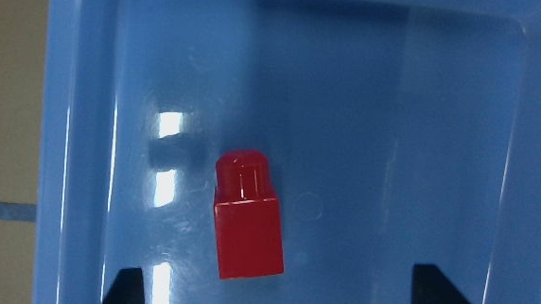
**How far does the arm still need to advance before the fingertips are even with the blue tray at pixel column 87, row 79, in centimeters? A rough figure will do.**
4 cm

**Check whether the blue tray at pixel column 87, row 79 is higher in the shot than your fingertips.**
yes

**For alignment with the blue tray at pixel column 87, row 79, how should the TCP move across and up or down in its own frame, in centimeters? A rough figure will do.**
8 cm left, 7 cm up

